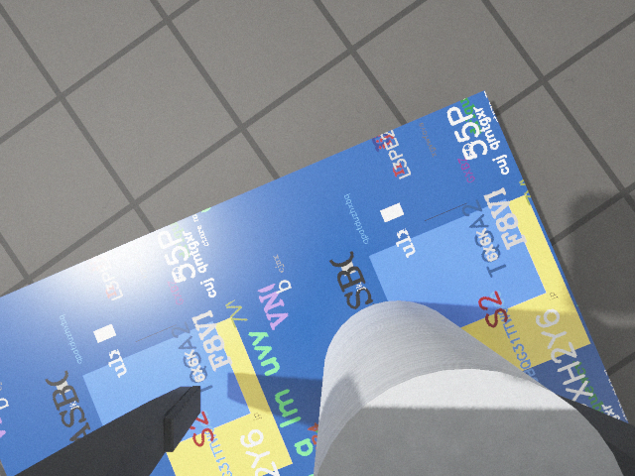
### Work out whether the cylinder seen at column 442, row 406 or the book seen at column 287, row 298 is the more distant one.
The book.

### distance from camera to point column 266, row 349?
14.6 centimeters.

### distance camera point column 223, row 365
14.7 centimeters.

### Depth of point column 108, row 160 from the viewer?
16.1 centimeters.

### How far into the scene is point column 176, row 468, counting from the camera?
14.7 centimeters.

